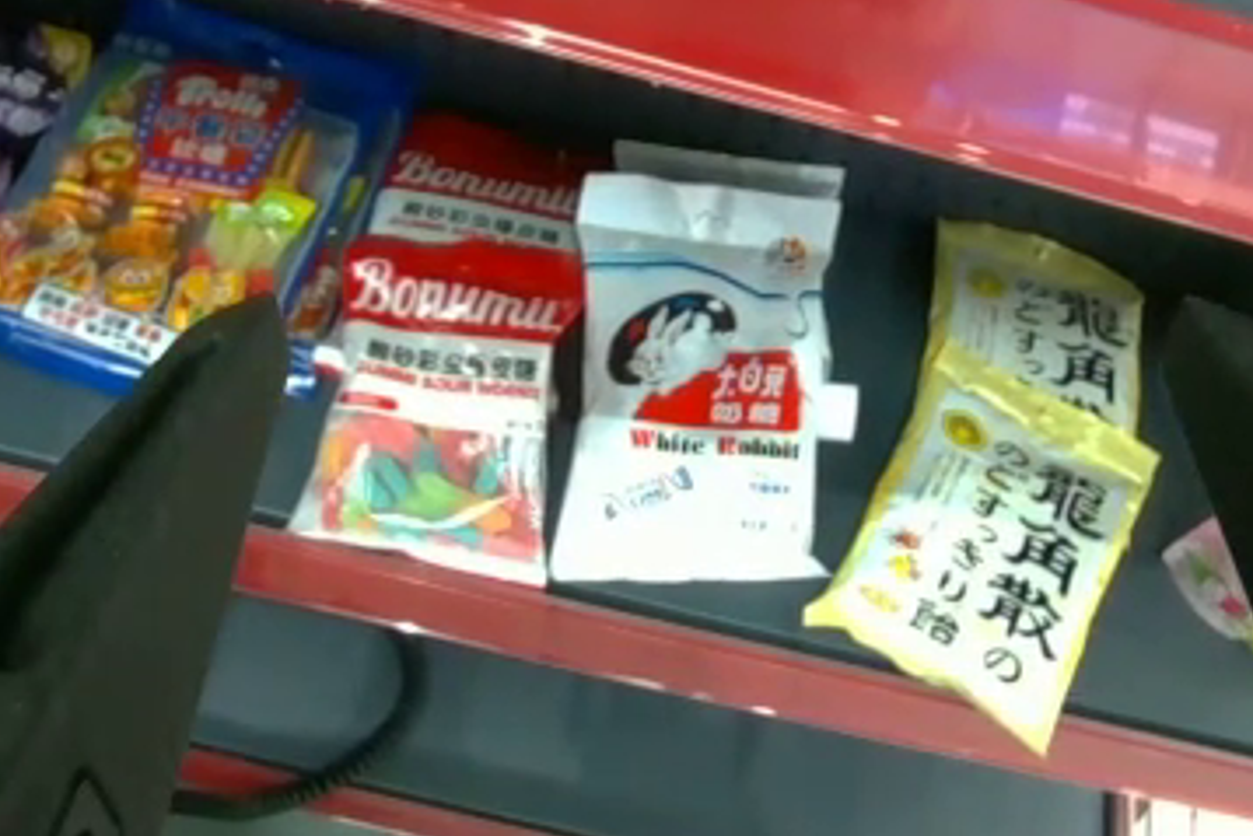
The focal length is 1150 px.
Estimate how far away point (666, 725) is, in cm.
93.5
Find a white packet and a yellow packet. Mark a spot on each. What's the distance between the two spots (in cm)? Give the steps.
White packet: at (687, 508), depth ≈ 58.3 cm
Yellow packet: at (992, 543), depth ≈ 60.5 cm
Difference across the image ≈ 16.3 cm
Depth difference = 60.5 - 58.3 = 2.2 cm
Straight-line distance = √(difference across the image² + depth difference²) = √(16.3² + 2.2²) = 16.4 cm
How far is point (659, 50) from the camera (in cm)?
23.3
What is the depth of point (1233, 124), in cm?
22.9
